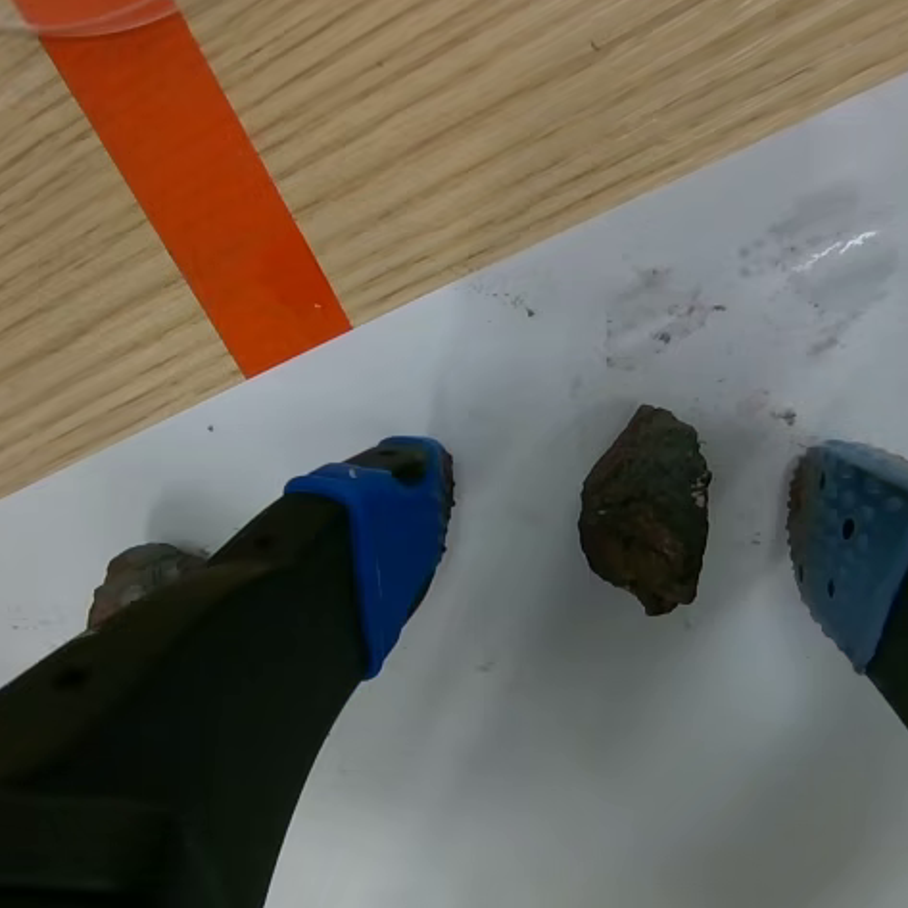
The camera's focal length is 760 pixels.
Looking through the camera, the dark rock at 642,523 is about 103 mm away.
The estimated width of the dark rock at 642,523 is 18 mm.
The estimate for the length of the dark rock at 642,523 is 28 mm.
